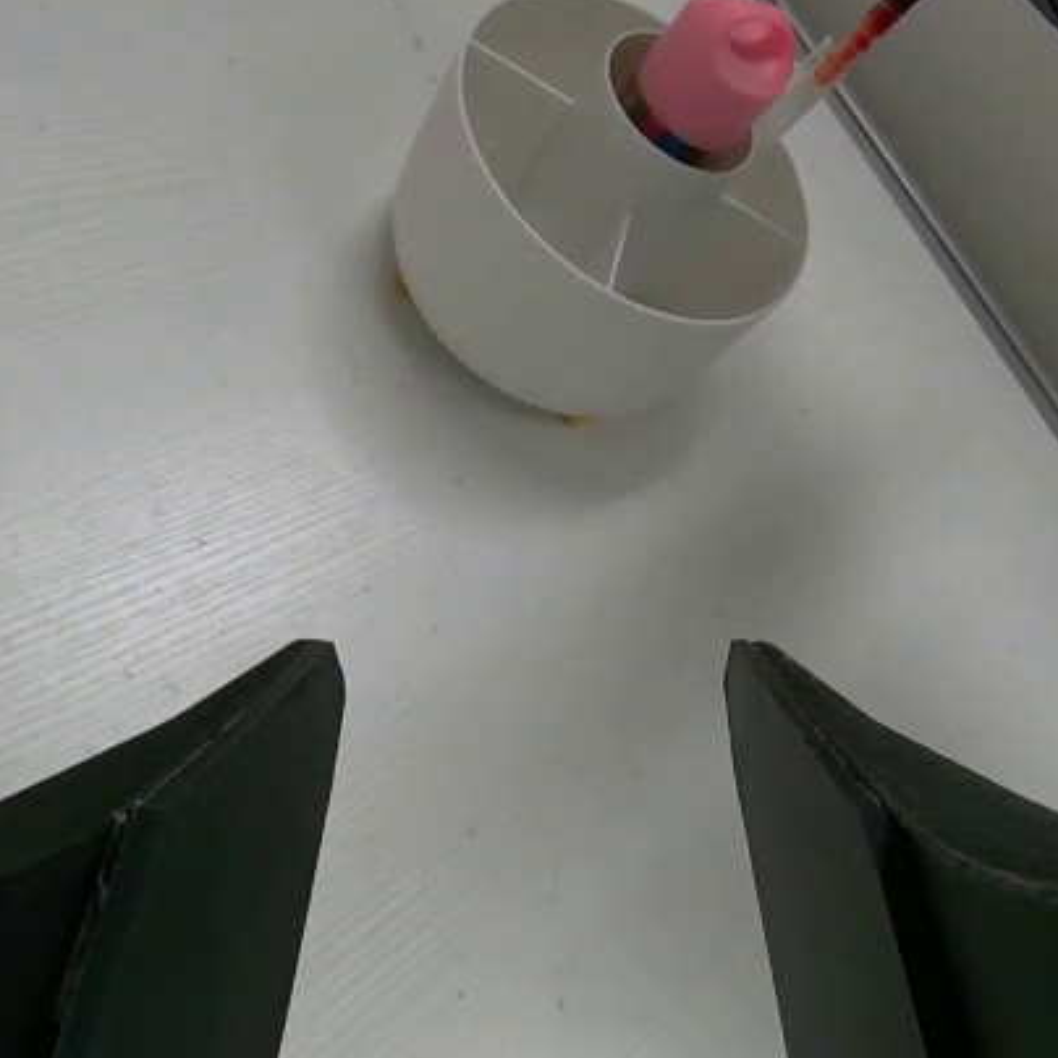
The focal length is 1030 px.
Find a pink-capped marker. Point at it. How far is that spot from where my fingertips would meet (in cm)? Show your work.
Where the fingertips would meet: pixel (530, 660), depth ≈ 14.9 cm
Pink-capped marker: pixel (724, 61), depth ≈ 31.8 cm
Forward = object depth - fingertip depth = 31.8 - 14.9 = 16.9 cm
Right of the fingertips ≈ 5.4 cm
Down from the fingertips ≈ -16.8 cm
Straight-line distance = √(forward² + right² + down²) = √(16.9² + 5.4² + (-16.8)²) = 24.4 cm
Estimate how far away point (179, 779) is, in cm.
9.3
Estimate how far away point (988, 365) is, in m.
0.596
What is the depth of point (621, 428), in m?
0.442
